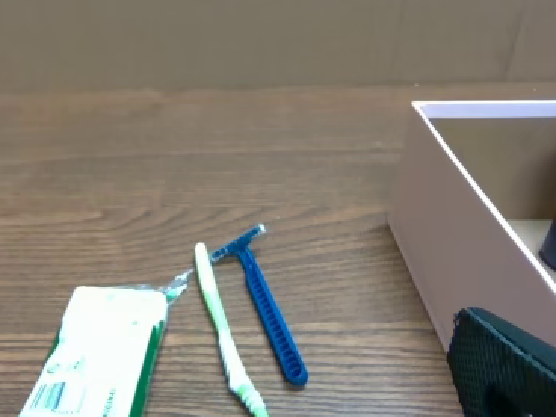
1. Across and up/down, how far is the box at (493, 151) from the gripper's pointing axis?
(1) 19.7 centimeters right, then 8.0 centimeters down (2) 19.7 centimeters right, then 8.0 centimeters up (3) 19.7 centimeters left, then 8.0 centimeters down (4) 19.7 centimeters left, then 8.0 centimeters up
1
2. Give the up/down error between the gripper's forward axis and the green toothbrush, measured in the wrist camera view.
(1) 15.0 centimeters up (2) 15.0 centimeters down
2
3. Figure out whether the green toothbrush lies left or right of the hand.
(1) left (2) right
2
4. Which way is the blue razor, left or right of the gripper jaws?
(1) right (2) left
1
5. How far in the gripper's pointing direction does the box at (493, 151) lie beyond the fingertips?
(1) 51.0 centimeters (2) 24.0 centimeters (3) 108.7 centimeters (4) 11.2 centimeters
2
